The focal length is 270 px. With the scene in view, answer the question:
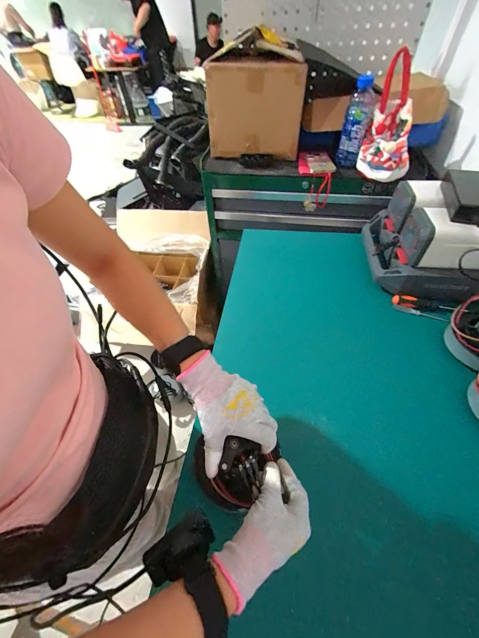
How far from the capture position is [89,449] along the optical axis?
0.283m

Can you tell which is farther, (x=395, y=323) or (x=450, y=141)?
(x=450, y=141)

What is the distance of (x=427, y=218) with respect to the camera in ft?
1.827

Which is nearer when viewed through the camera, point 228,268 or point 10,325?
point 10,325

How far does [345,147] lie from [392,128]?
0.120m

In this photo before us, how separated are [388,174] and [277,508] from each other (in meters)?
0.825

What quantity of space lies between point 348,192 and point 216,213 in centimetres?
42.7

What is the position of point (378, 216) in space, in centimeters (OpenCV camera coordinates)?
(39.8, -29.3, 77.2)

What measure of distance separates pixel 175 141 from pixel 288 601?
1.782m

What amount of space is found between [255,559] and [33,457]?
21.9cm

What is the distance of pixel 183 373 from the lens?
33.6cm

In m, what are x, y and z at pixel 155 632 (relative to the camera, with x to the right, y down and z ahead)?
(-0.066, 0.248, 0.212)

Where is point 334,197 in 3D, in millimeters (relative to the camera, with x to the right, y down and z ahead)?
(294, -377, 831)

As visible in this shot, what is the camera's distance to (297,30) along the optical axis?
84.1 centimetres

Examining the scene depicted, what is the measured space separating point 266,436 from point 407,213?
650 millimetres

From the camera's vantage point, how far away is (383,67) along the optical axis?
876 millimetres

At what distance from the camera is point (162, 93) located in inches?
68.08

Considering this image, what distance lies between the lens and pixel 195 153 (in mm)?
1400

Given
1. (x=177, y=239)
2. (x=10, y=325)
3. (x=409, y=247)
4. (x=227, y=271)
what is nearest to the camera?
(x=10, y=325)

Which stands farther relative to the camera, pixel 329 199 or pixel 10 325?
pixel 329 199

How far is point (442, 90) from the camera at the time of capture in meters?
0.779

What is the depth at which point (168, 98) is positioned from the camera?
1.687 metres

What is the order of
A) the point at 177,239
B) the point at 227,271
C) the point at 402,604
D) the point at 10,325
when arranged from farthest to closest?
the point at 177,239 > the point at 227,271 > the point at 402,604 > the point at 10,325
